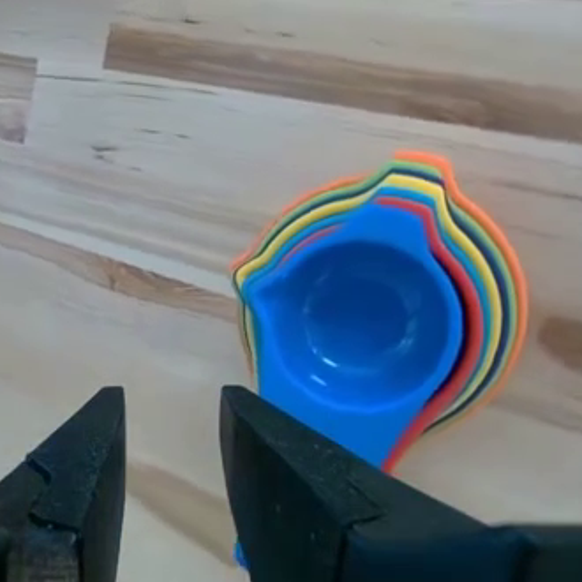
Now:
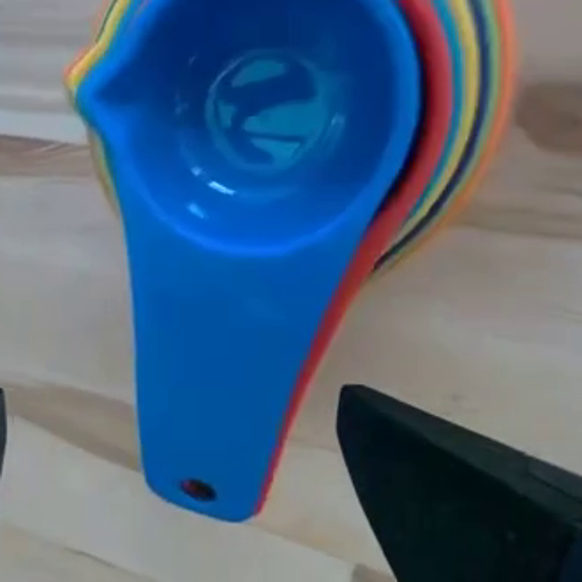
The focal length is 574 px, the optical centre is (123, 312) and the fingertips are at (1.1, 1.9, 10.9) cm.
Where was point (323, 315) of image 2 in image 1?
[387, 459]
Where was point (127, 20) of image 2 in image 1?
[284, 251]
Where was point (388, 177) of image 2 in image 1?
[438, 380]
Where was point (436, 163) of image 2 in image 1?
[471, 373]
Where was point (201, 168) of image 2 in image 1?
[318, 349]
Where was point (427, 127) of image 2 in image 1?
[466, 353]
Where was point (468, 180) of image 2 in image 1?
[494, 383]
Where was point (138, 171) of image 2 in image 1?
[277, 346]
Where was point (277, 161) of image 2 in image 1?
[368, 354]
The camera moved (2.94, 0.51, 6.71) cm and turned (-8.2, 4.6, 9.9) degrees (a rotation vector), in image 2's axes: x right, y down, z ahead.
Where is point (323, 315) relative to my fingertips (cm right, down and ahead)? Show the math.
In image 1: (387, 459)
Lens distortion: small, but the parallax is too slight for a reliable depth
Estimated depth ≈ 11.3 cm
Right of the camera = (x - centre x) · depth / focal length = (323 - 123) · 11.3 / 574 = 3.9 cm
Down from the camera = (y - centre y) · depth / focal length = (315 - 312) · 11.3 / 574 = 0.1 cm
Offset = (right, down, depth) - fingertips = (3.9, 0.1, 11.3) - (1.1, 1.9, 10.9) = (2.8, -1.8, 0.4) cm
Between the fingers? maybe
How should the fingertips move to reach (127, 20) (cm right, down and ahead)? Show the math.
In image 1: (284, 251)
Lens distortion: small
Corrected for the turn = (284, 251) rotated by (8.2, -4.6, -9.9) degrees = (219, 145)
Disparity in y = 145 - 20 = 125 px
Pixels from centre = 145 - 312 = -167 px
Depth = (focal length · move down - pixels from centre · move ahead) / disparity = (574 · 0.51 - (-167) · 6.71) / 125 = (292.74 - (-1120.57)) / 125 = 1413.31 / 125 = 11.3 cm
Right of the camera = (x - centre x) · depth / focal length = (127 - 123) · 11.3 / 574 = 0.1 cm
Down from the camera = (y - centre y) · depth / focal length = (20 - 312) · 11.3 / 574 = -5.7 cm
Offset = (right, down, depth) - fingertips = (0.1, -5.7, 11.3) - (1.1, 1.9, 10.9) = (-1.0, -7.6, 0.4) cm
Between the fingers? no
